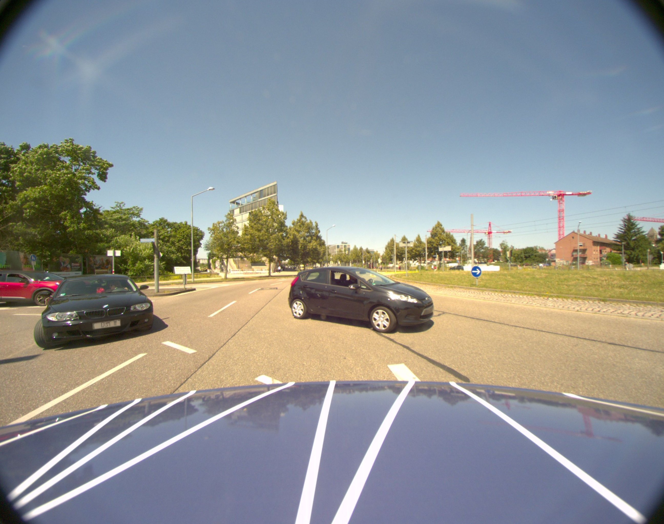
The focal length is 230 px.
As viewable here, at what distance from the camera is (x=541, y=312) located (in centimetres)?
710

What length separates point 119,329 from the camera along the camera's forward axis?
191 inches

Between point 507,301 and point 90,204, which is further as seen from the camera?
point 90,204

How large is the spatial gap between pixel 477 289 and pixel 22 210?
38579mm

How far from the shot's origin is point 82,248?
29336 millimetres

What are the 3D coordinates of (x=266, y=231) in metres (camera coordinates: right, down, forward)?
(-10.80, -5.37, 37.67)

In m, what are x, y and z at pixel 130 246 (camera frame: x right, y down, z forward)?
(-29.50, -2.65, 33.90)

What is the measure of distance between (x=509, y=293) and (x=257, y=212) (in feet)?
116

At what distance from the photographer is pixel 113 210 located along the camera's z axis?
49134 mm

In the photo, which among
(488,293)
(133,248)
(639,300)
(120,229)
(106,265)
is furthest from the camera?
(120,229)

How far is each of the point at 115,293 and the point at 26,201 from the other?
2857cm

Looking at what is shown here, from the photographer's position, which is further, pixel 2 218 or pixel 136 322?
pixel 2 218

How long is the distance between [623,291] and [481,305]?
6.12m

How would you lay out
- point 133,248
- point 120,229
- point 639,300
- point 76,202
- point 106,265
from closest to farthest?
point 639,300, point 76,202, point 106,265, point 133,248, point 120,229

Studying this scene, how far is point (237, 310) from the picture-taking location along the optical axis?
868cm

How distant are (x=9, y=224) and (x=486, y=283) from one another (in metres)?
44.1

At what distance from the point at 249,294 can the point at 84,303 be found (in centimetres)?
857

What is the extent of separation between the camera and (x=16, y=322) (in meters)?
7.68

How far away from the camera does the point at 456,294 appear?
34.7 ft

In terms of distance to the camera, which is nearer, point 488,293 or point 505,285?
point 488,293

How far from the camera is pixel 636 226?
7938 cm

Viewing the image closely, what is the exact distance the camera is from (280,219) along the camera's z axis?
37213mm

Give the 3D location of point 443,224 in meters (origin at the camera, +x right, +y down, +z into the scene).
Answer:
(33.48, -12.30, 70.86)
